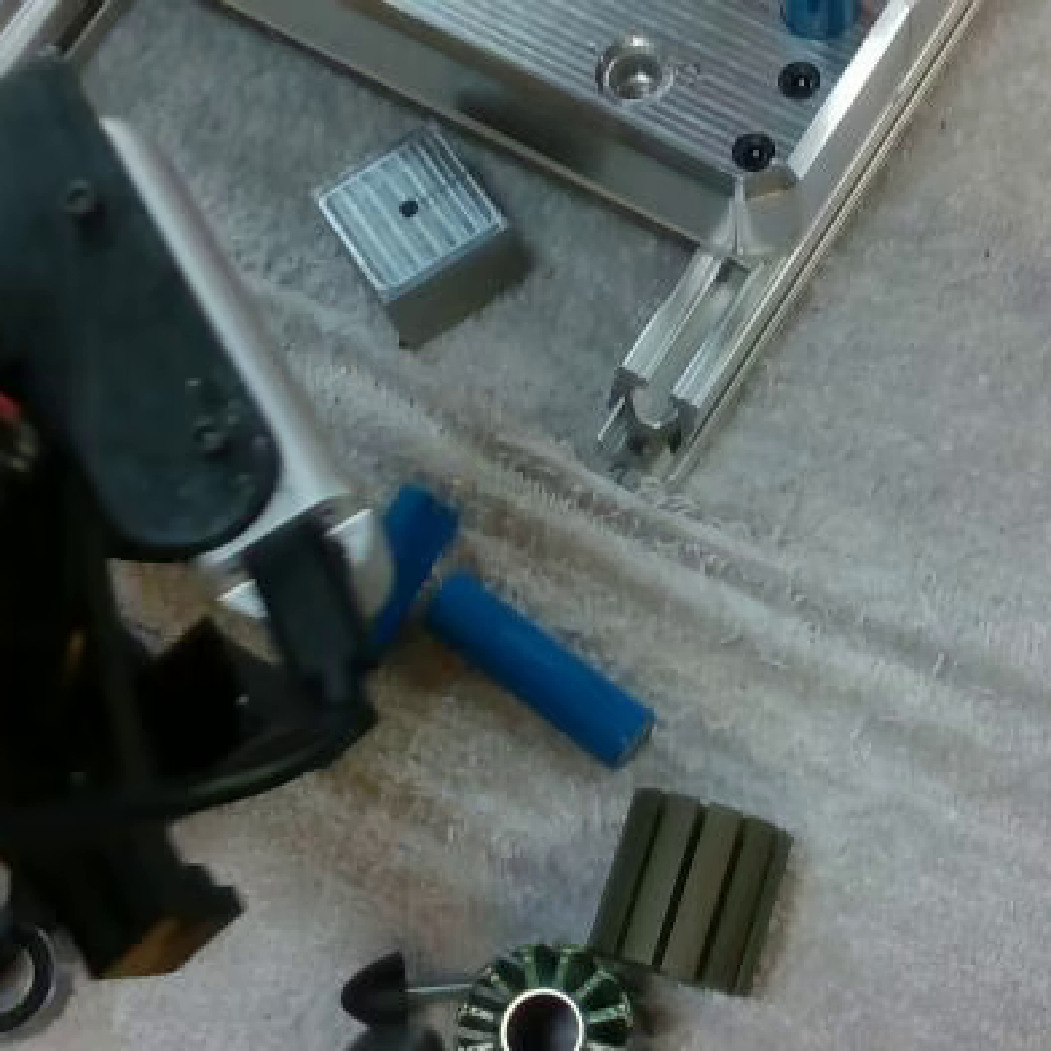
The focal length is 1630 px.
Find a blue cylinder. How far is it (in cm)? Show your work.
Location: (470, 617)
Opposite edges: (435, 592), (638, 745)
Apparent size = √((638 − 435)² + (745 − 592)²) = 254 px
True size ≈ 6.8 cm
Depth = focal length × true size ÷ apparent size = 1630 × 6.8 ÷ 254 = 43.6 cm
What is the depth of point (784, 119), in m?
0.40
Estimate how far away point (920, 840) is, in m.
0.41
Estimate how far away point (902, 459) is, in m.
0.43
